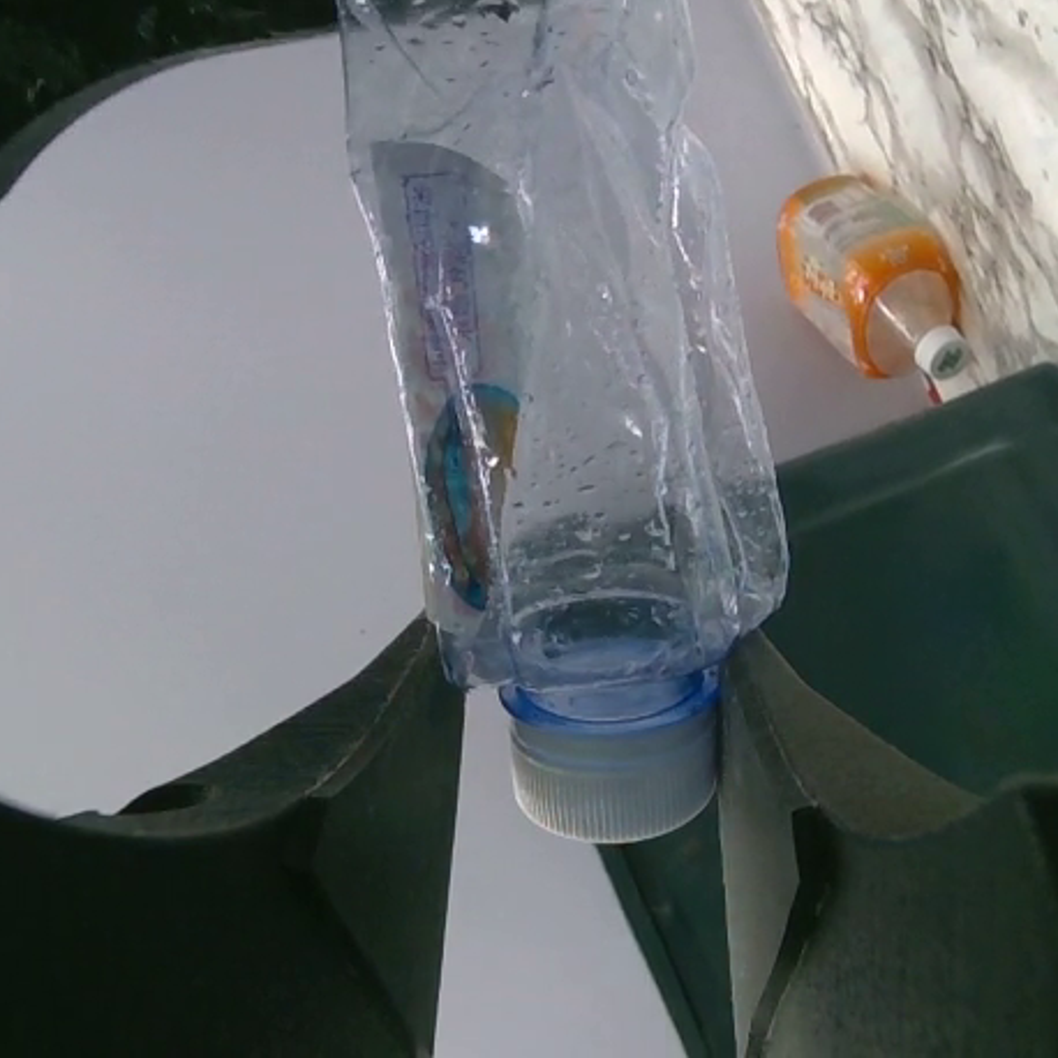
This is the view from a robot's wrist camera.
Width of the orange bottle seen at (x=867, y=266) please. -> 0.111 m
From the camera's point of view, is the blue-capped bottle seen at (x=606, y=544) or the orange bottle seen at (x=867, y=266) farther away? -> the orange bottle
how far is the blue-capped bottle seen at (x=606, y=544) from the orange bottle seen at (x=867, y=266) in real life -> 0.523 m
